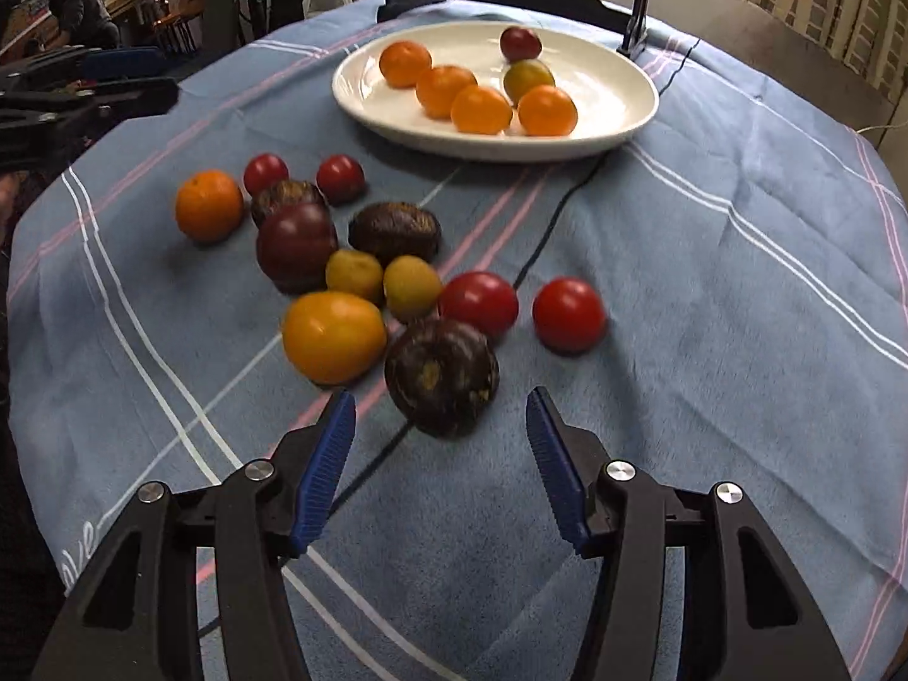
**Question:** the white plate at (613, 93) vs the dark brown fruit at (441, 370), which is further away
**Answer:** The white plate.

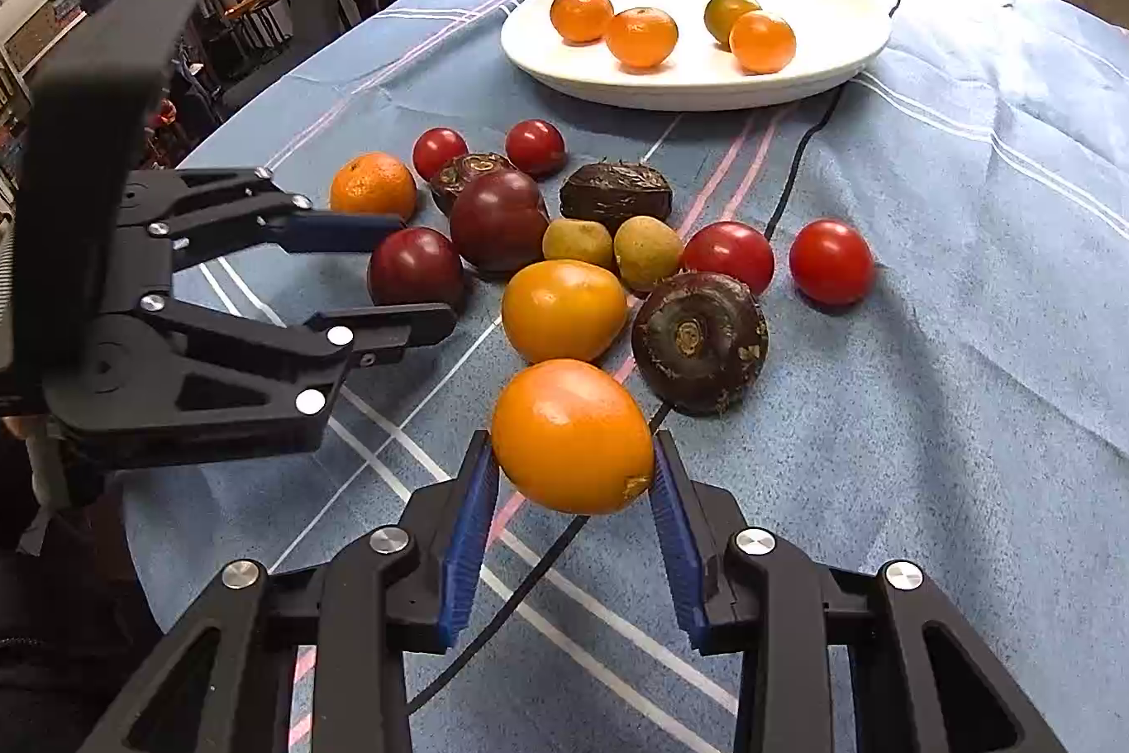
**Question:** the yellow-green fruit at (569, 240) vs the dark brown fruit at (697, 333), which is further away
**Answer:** The yellow-green fruit.

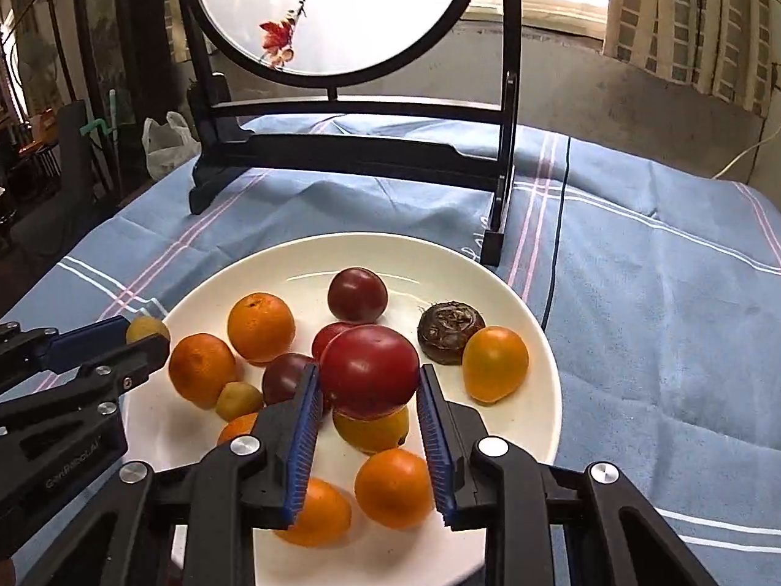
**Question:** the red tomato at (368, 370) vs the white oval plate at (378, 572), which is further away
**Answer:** The white oval plate.

